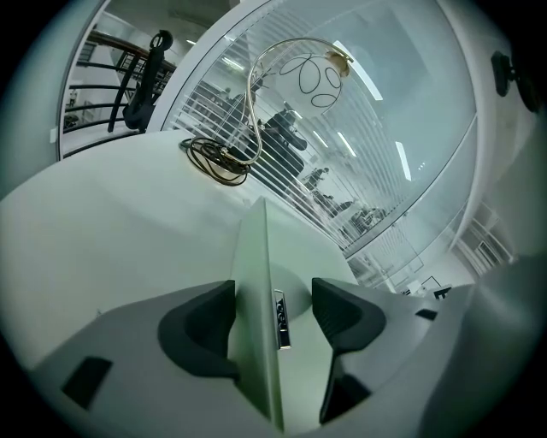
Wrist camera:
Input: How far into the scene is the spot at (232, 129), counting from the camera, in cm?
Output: It's about 31.3 cm away.
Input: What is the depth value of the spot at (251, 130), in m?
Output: Estimated at 0.318 m.
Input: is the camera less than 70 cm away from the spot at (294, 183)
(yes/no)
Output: Yes
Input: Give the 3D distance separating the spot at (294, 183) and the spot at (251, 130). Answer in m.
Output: I'd say 0.215 m.
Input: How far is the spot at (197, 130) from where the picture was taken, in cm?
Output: Depth: 29.6 cm.
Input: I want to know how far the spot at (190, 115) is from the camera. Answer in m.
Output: The camera is 0.270 m from the spot at (190, 115).
